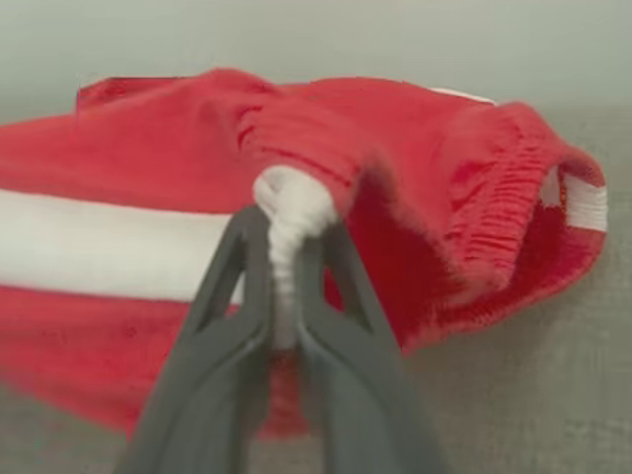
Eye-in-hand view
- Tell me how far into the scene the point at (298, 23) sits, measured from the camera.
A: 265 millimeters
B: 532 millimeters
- B: 532 millimeters
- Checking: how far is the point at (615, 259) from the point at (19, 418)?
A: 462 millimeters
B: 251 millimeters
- B: 251 millimeters
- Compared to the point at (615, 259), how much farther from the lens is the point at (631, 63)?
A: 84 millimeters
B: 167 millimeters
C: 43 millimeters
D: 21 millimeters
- B: 167 millimeters
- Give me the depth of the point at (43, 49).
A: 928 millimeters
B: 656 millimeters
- B: 656 millimeters
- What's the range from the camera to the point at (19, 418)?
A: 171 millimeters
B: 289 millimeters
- B: 289 millimeters
